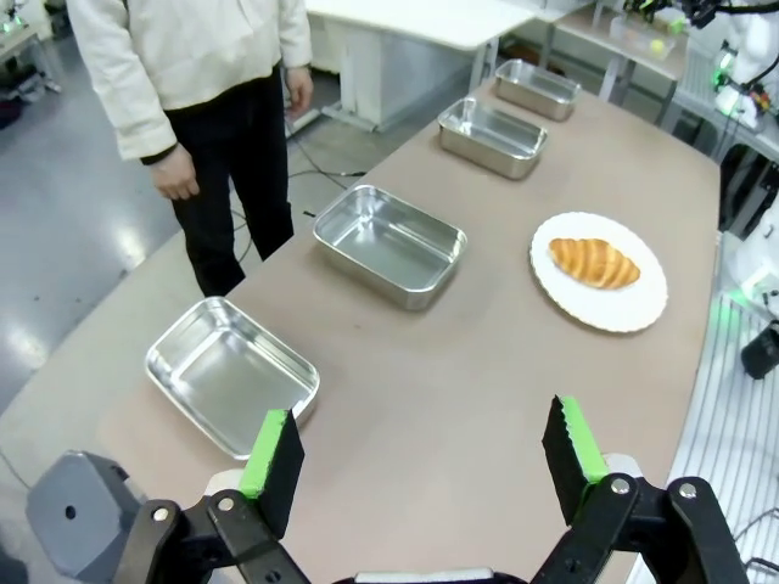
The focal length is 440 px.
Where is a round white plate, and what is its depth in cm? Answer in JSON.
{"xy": [628, 309], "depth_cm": 56.5}
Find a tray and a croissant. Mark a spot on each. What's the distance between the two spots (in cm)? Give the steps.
Tray: at (377, 237), depth ≈ 62.9 cm
Croissant: at (593, 262), depth ≈ 57.3 cm
Gap across the image ≈ 30.4 cm
Depth gap = 62.9 - 57.3 = 5.6 cm
Straight-line distance = sqrt(gap across the image^2 + depth gap^2) = sqrt(30.4^2 + 5.6^2) = 30.9 cm
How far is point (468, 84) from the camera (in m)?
2.633
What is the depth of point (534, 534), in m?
0.402
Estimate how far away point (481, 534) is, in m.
0.404
